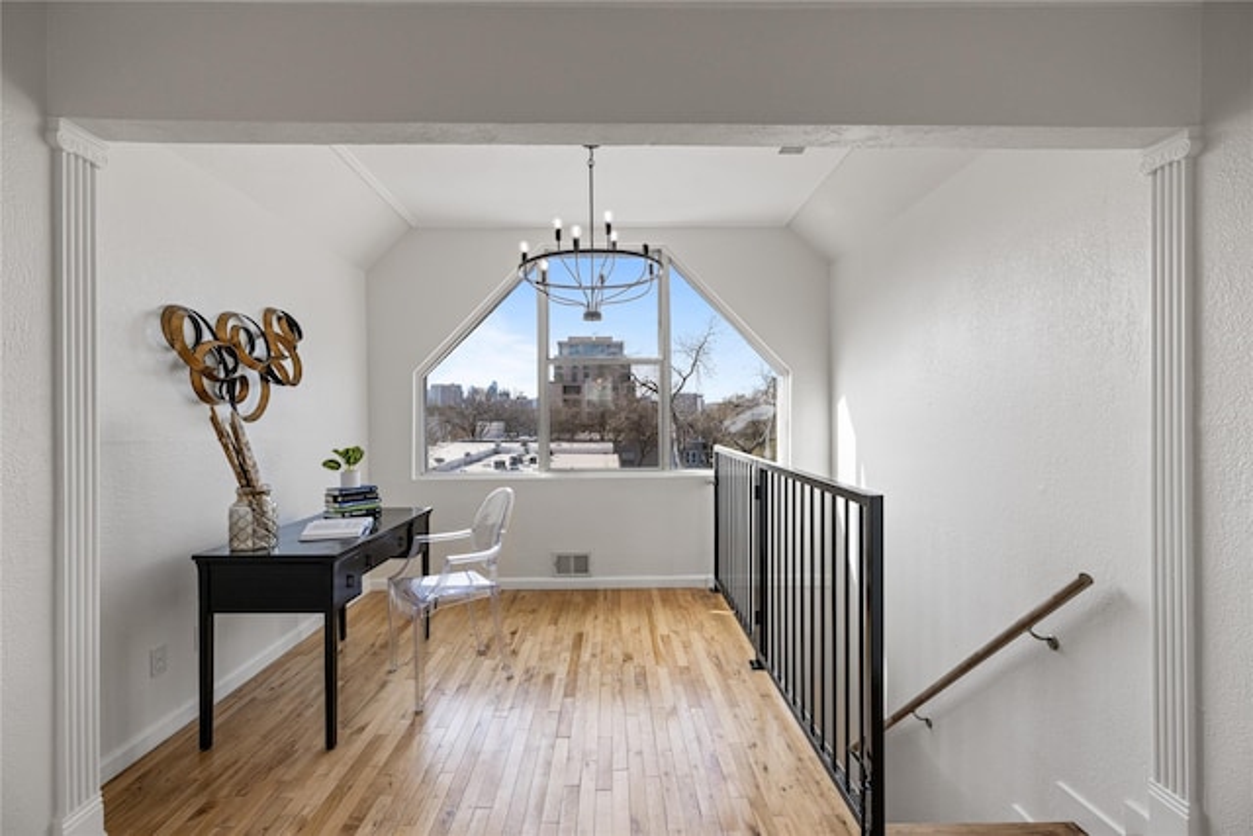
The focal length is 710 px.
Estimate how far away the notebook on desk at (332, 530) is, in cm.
321.5
